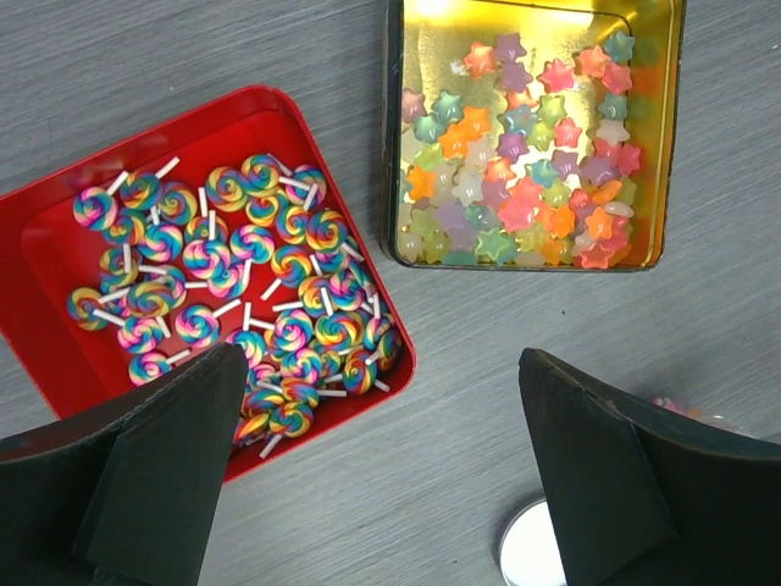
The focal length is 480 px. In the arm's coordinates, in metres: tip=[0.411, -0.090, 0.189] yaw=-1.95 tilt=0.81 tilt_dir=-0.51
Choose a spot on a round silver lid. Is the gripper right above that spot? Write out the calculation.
Round silver lid: pixel (530, 560)
Spot straight below the gripper: (349, 307)
Offset right in the picture ≈ 0.138 m
Offset up in the picture ≈ -0.198 m
Picture right, in the arm's axes = (cos(yaw), sin(yaw)) = (cos(-1.95), sin(-1.95)) = (-0.370, -0.929)
Picture up, in the arm's axes = (-sin(yaw), cos(yaw)) = (0.929, -0.370)
Move = offset right × picture right + offset up × picture up = 0.138 × (-0.370, -0.929) + (-0.198) × (0.929, -0.370) = (-0.235, -0.055) m
Target = tip + move = (0.411, -0.090) + (-0.235, -0.055) = (0.176, -0.145) m
Distance to move = √((-0.235)² + (-0.055)²) = 0.241 m
Lined up (within 0.02 m)? 0.241 ≥ 0.02, so no
